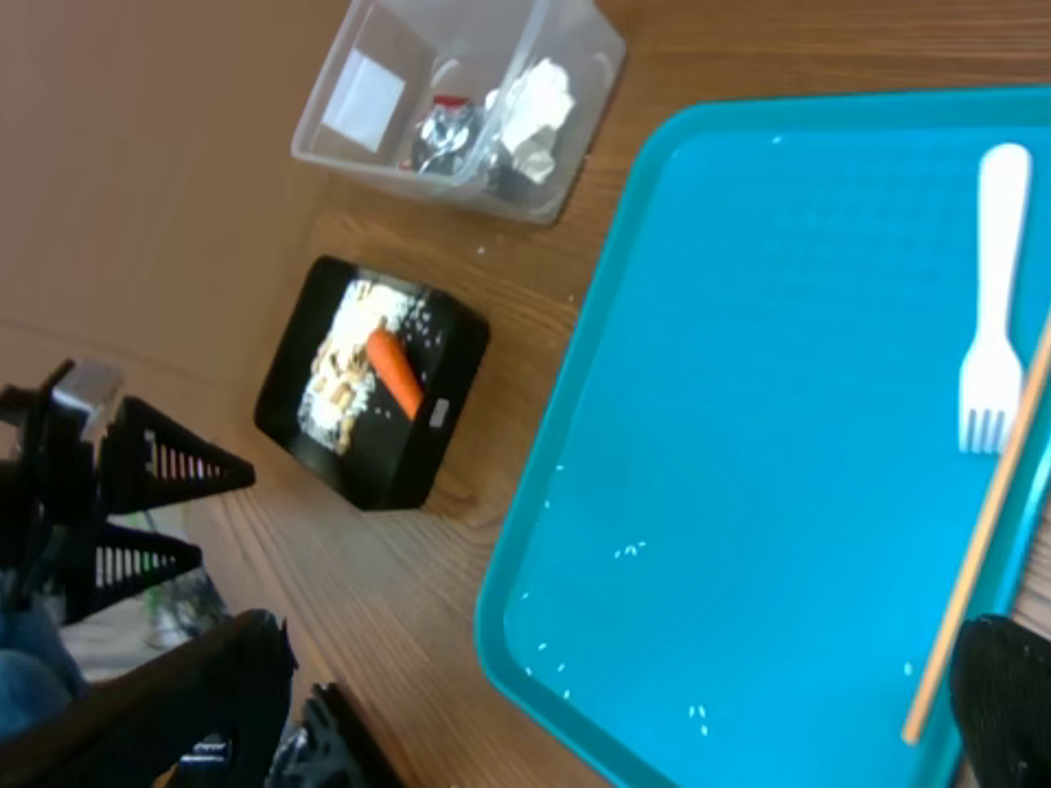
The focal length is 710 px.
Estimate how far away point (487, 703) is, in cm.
48.2
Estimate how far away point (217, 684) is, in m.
0.079
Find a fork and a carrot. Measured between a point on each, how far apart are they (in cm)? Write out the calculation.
Fork: at (992, 375), depth ≈ 32.9 cm
Carrot: at (386, 353), depth ≈ 62.2 cm
Difference in the image plane ≈ 37.9 cm
Depth difference = 62.2 - 32.9 = 29.3 cm
Distance = sqrt(difference in the image plane^2 + depth difference^2) = sqrt(37.9^2 + 29.3^2) = 47.9 cm
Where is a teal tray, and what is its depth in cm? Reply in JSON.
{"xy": [736, 535], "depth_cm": 39.6}
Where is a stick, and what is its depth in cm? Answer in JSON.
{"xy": [1043, 364], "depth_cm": 32.0}
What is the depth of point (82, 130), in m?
0.722
